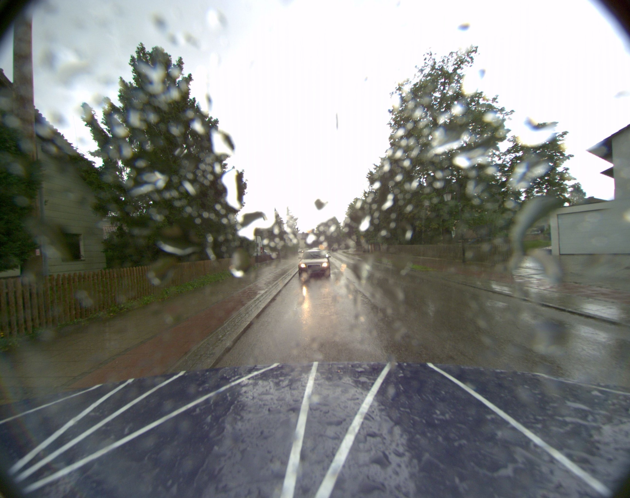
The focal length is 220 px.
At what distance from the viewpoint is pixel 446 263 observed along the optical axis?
1487 cm

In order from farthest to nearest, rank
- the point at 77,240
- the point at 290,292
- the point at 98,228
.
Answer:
the point at 98,228 → the point at 77,240 → the point at 290,292

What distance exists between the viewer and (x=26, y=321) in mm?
3793

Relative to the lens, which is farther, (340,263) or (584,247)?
(340,263)

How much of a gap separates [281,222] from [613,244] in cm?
3765

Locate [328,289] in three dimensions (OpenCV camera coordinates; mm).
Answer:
(462, 1512, 8773)

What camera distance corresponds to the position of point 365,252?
3769 centimetres

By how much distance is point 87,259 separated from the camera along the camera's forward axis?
32.2 feet

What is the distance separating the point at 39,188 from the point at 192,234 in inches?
215

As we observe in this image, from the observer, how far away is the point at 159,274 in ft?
23.1

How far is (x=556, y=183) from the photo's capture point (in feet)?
51.9

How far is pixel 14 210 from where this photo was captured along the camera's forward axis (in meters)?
3.70

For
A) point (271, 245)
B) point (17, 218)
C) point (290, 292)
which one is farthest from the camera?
point (271, 245)

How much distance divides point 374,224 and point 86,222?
2503cm

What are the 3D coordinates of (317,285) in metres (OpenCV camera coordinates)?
(0.07, 1.50, 9.63)

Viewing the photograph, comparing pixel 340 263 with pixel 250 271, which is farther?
pixel 340 263

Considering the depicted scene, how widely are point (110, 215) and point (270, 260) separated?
1545 cm

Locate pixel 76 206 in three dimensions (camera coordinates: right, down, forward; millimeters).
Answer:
(-10282, -1937, 9498)

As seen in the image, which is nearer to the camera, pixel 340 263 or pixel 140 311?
pixel 140 311

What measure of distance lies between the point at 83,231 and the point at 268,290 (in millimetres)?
8829

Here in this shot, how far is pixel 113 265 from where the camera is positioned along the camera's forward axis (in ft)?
39.1

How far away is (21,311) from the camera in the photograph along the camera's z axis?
12.3 ft

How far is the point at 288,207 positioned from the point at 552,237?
46396 mm
